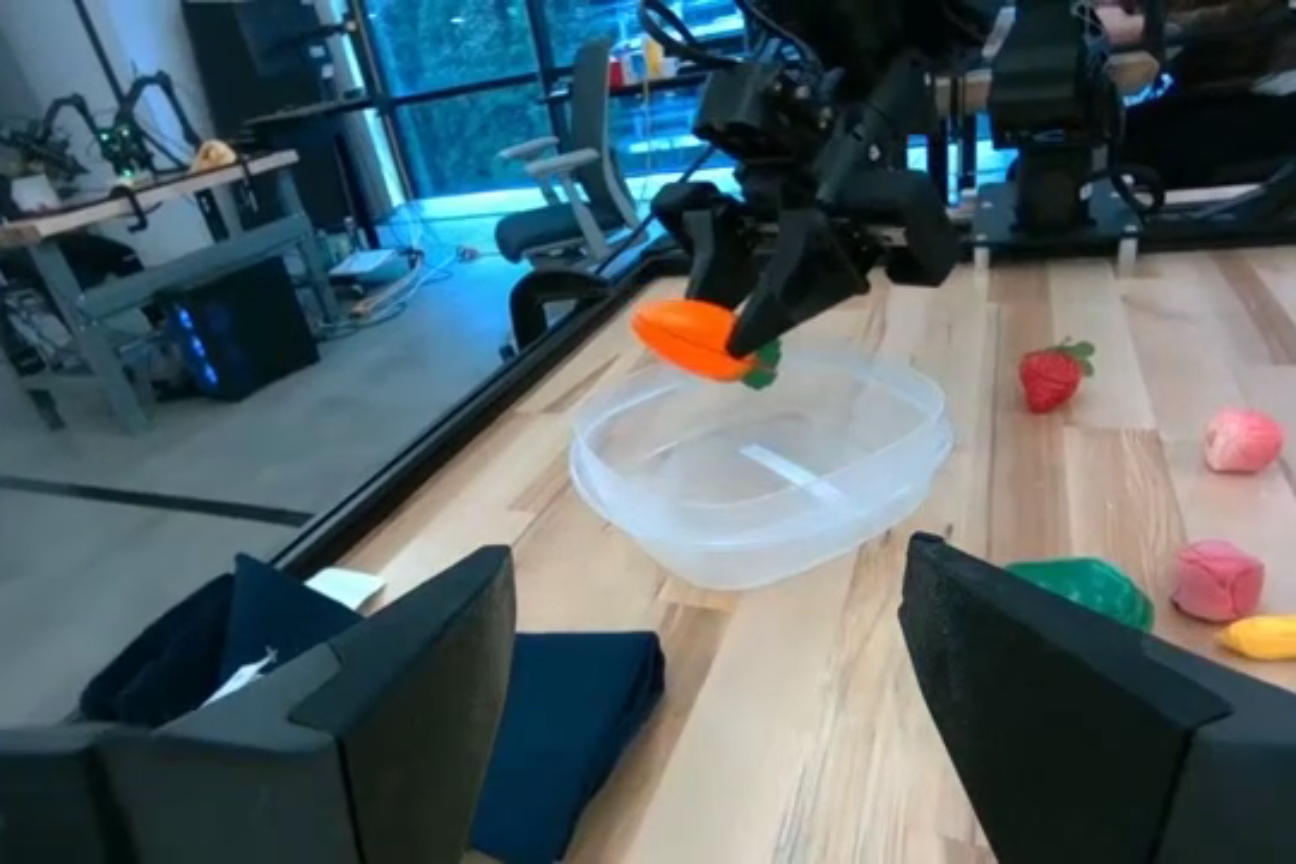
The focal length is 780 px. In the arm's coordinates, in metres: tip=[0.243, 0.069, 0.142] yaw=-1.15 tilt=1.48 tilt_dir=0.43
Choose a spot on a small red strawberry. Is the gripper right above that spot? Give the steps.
Small red strawberry: at (1057, 368)
Spot straight below the gripper: below the picture
Gap right in the picture: about 0.210 m
Gap up in the picture: about 0.310 m
Picture right, in the arm's axes = (cos(yaw), sin(yaw)) = (cos(-1.15), sin(-1.15)) = (0.408, -0.913)
Picture up, in the arm's axes = (-sin(yaw), cos(yaw)) = (0.913, 0.408)
Move = gap right * picture right + gap up * picture up = 0.210 * (0.408, -0.913) + 0.310 * (0.913, 0.408) = (0.369, -0.065) m
Target = tip + move = (0.243, 0.069) + (0.369, -0.065) = (0.612, 0.004) m
Length of the move = sqrt(0.369^2 + (-0.065)^2) = 0.375 m
Lined up (within 0.02 m)? 0.375 >= 0.02, so no
